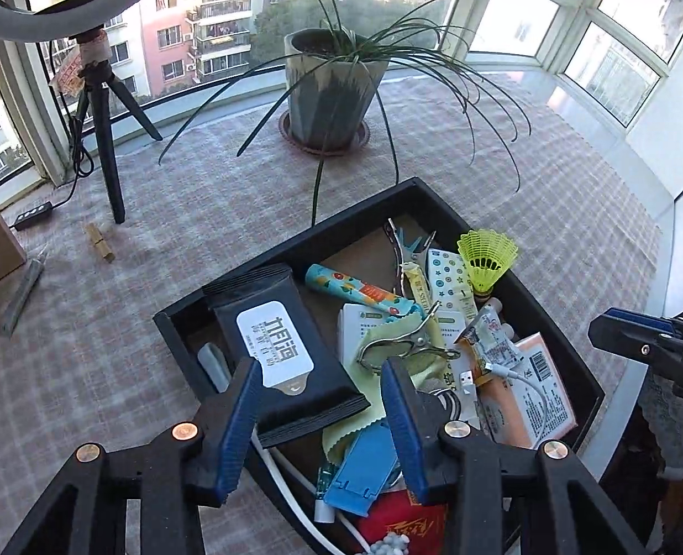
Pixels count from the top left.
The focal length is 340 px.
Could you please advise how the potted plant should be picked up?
By the pot, not the leaves.
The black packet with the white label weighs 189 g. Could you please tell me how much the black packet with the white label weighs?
The black packet weighs 189 g.
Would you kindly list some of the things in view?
There is a potted plant, a small black tripod, a black tray of assorted items, a yellow shuttlecock, a black packet with a white label and a wooden peg.
Of the two, the tablecloth seen at (527, 190) and the yellow shuttlecock seen at (486, 261), which is closest to the camera? Answer in JSON.
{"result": "yellow shuttlecock"}
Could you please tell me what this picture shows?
A black tray full of assorted small items sits on a checked cloth by some windows, near a potted plant and a tripod, with dark gripper fingers in the foreground.
Checking: how far is the black tray seen at (273, 255) from the tablecloth seen at (527, 190) in m? Answer in JSON.
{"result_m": 0.446}
What distance is the metal clip seen at (406, 340) from the camera at in m? Answer in JSON.
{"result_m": 0.260}
